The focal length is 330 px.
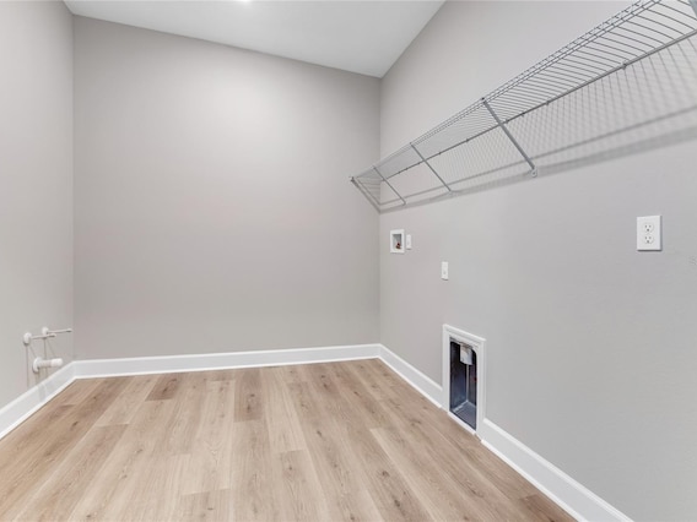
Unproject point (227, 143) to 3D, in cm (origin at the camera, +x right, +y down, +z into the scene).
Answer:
(-105, -102, 284)

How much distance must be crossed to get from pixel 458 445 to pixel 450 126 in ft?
5.74

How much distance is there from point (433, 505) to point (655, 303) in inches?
43.9

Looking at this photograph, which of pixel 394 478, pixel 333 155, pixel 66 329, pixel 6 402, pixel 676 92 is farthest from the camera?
pixel 333 155

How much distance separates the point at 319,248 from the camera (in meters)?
3.11

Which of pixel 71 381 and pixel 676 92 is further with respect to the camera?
pixel 71 381

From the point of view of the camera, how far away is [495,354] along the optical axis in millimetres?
1771

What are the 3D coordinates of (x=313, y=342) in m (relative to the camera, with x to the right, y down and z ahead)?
(-0.33, 0.77, 3.09)

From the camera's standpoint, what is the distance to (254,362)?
9.58 feet

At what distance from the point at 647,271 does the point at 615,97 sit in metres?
0.63

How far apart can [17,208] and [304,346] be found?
2232 mm

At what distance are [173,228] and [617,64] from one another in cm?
291

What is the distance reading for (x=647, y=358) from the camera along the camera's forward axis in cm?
111

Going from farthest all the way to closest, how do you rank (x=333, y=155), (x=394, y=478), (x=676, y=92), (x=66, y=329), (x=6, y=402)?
(x=333, y=155), (x=66, y=329), (x=6, y=402), (x=394, y=478), (x=676, y=92)

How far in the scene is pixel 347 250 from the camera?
10.5 feet

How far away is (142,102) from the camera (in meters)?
2.63

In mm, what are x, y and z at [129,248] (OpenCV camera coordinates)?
(-1780, -105, 2636)

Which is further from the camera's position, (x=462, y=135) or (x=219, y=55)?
(x=219, y=55)

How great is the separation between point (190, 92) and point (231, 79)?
362 mm

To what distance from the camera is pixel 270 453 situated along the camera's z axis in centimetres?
167

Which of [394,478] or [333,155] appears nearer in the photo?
[394,478]

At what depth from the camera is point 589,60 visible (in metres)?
1.27

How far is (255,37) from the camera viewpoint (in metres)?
2.68
